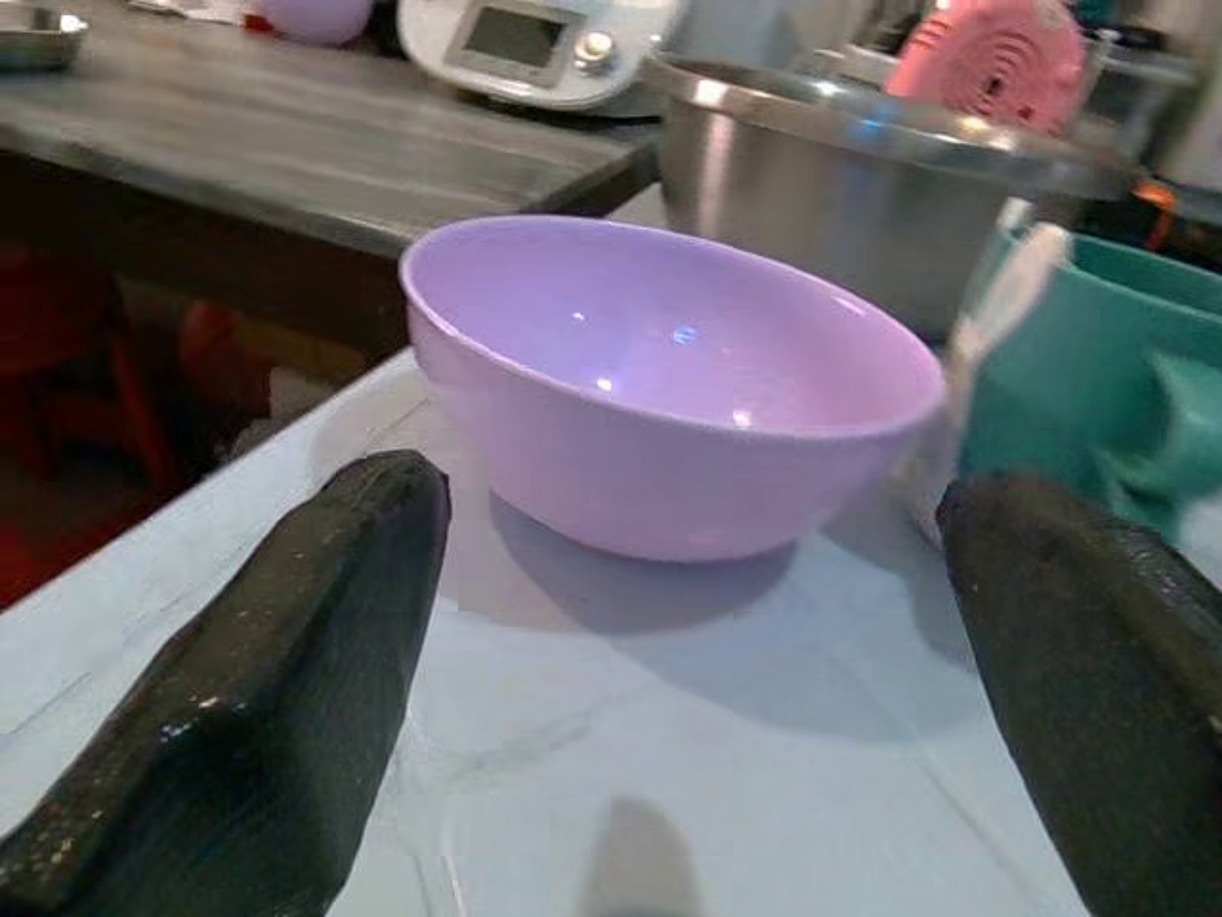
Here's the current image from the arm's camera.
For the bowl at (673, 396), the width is 11 cm.
